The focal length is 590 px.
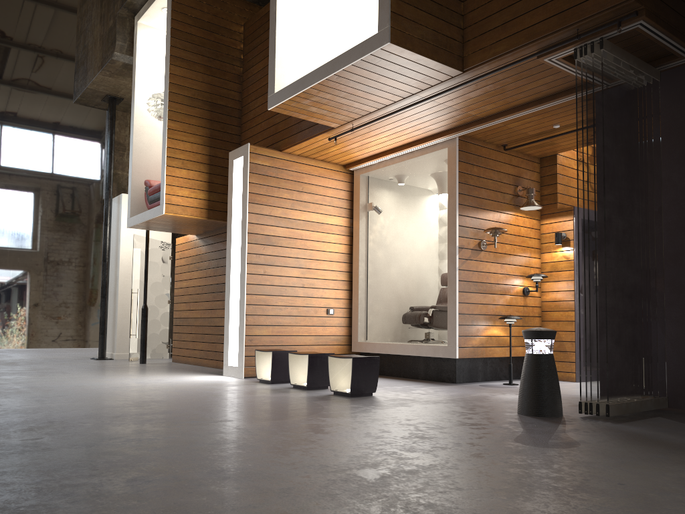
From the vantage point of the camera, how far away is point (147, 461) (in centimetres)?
295

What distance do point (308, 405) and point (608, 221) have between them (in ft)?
9.41

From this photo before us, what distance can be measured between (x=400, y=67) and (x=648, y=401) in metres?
3.61

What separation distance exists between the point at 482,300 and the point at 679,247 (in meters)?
2.53

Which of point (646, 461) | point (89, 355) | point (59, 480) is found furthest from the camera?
point (89, 355)

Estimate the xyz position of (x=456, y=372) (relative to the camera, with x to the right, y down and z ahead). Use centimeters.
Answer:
(141, 106, 731)

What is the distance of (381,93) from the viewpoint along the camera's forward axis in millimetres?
6049

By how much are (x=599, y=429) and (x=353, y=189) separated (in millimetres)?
5610

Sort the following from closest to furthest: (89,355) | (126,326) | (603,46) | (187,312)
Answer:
1. (603,46)
2. (187,312)
3. (126,326)
4. (89,355)

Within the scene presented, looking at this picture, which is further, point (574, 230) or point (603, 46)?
point (574, 230)

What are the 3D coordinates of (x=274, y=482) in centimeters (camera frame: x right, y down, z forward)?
(-30, 85, 259)

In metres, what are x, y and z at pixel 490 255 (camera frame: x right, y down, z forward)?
(1.89, -0.40, 7.55)

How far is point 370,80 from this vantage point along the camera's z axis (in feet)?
18.8

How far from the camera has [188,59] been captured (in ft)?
28.3

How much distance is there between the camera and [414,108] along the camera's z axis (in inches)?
254

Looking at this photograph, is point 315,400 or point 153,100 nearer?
point 315,400

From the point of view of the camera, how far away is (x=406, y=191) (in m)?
9.28

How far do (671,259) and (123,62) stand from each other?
886 cm

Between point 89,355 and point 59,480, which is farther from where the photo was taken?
point 89,355

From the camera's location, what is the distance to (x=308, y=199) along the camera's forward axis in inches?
329

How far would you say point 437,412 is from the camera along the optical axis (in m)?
4.79

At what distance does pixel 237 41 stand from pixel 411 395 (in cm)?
623

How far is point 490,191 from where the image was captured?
7596 millimetres
